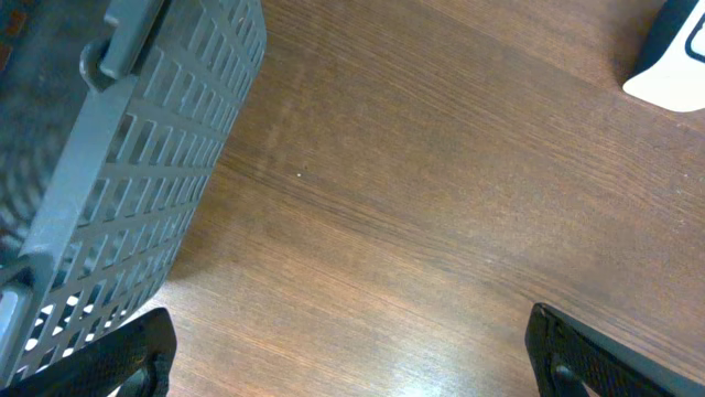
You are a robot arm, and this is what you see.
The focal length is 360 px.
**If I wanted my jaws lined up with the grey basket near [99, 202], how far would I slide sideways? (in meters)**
left by 0.14 m

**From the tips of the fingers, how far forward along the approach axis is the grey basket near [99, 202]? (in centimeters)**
10 cm

